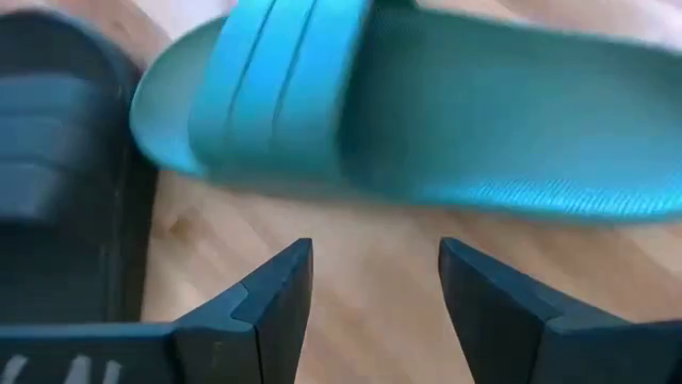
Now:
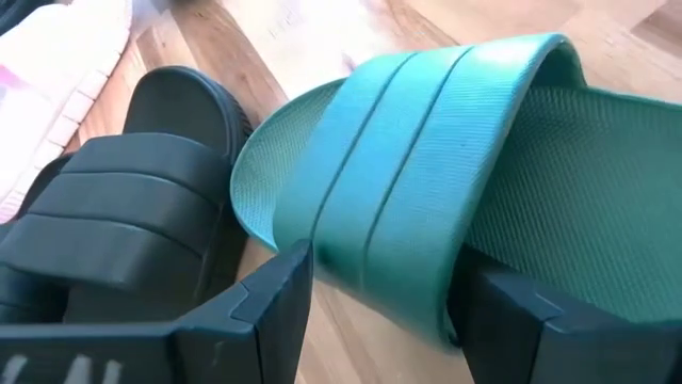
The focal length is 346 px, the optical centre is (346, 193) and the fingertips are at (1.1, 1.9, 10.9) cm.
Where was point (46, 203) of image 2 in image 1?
out of view
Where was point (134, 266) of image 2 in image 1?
[44, 203]
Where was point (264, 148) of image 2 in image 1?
[161, 83]
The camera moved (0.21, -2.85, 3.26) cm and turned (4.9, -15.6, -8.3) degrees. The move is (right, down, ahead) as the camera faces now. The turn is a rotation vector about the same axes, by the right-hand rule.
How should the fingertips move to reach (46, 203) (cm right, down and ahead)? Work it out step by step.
Match in image 1: out of view, so can't triangulate
Estimated depth ~ 16.9 cm
Right of the camera ~ -14.9 cm
Down from the camera ~ 0.5 cm
From the fingertips = (right, down, depth) - fingertips = (-14.9, 0.5, 16.9) - (1.1, 1.9, 10.9) = (-16.0, -1.4, 6.0) cm
Between the fingers? no
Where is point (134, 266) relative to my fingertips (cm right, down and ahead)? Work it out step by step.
Match in image 1: (44, 203)
Lens distortion: small
With the camera's turn undone = (44, 203) rotated by (-4.9, 15.6, 8.3) degrees = (180, 198)
Parallax in y = 198 - 266 = -68 px
Pixels from centre = 198 - 193 = 5 px
Depth = (focal length * move down - pixels from centre * move ahead) / parallax = (346 * (-2.85) - 5 * 3.26) / (-68) = (-986.1 - 16.3) / (-68) = -1002.4 / (-68) = 14.7 cm
Right of the camera = (x - centre x) * depth / focal length = (134 - 346) * 14.7 / 346 = -9.0 cm
Down from the camera = (y - centre y) * depth / focal length = (266 - 193) * 14.7 / 346 = 3.1 cm
From the fingertips = (right, down, depth) - fingertips = (-9.0, 3.1, 14.7) - (1.1, 1.9, 10.9) = (-10.1, 1.2, 3.8) cm
Between the fingers? no
